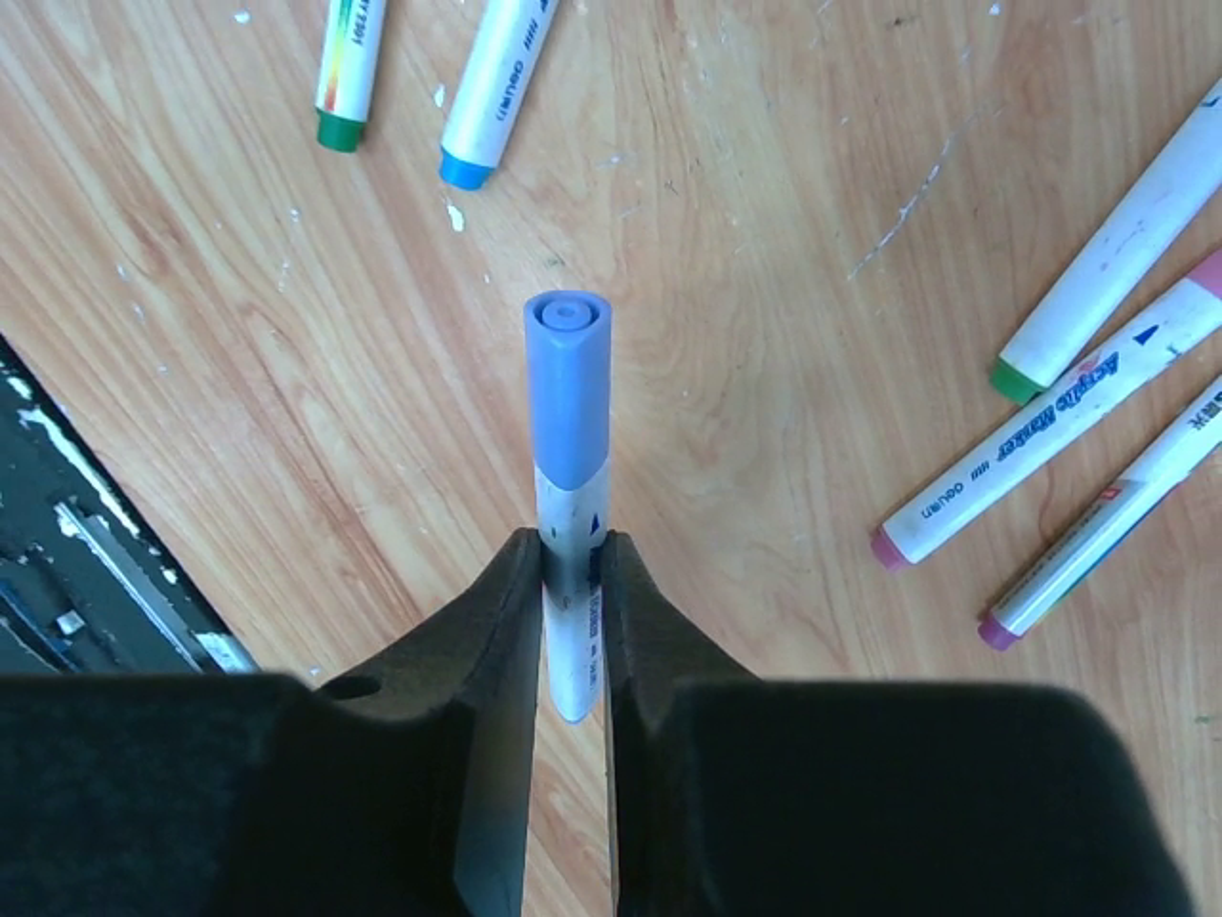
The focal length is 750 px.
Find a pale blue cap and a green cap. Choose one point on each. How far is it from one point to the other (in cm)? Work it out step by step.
Pale blue cap: at (566, 319), depth ≈ 10.0 cm
Green cap: at (1007, 381), depth ≈ 17.0 cm
Offset in the image plane ≈ 9.8 cm
Depth offset = 17.0 − 10.0 = 7.0 cm
Distance = √(offset in the image plane² + depth offset²) = √(9.8² + 7.0²) = 12.0 cm
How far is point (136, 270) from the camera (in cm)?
19.2
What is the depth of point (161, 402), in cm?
21.0
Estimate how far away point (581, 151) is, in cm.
16.5
